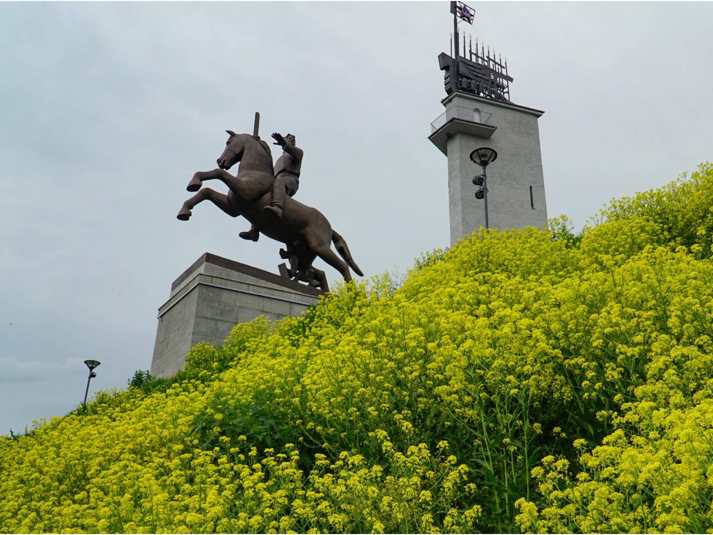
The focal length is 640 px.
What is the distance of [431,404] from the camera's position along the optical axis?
570cm

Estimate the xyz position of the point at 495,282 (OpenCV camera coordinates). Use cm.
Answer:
(199, 22, 904)

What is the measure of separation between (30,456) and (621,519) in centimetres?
691

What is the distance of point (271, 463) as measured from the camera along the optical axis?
5333 millimetres

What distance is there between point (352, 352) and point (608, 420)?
260 cm

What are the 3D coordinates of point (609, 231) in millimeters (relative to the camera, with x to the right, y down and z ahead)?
(4477, -635, 11055)

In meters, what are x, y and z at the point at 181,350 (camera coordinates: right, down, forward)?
(-4.03, 1.93, 15.05)

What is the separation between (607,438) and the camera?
3.97m

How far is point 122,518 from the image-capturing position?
542 centimetres

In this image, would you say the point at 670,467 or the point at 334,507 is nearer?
the point at 670,467

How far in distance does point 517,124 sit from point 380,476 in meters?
33.2

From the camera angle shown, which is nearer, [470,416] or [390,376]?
[470,416]

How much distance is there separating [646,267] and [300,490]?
4366 millimetres

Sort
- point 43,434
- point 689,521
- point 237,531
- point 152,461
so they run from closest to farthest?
1. point 689,521
2. point 237,531
3. point 152,461
4. point 43,434

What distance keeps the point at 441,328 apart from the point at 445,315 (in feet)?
2.38

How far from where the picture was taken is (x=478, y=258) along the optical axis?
37.4 ft

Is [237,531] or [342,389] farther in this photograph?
[342,389]

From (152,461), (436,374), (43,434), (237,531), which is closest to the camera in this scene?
(237,531)

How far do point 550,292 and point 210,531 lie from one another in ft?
14.2

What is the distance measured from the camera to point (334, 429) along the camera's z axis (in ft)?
19.6

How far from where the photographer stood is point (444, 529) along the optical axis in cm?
428

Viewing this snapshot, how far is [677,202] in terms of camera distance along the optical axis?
42.0 ft

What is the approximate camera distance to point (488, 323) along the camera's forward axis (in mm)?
6005
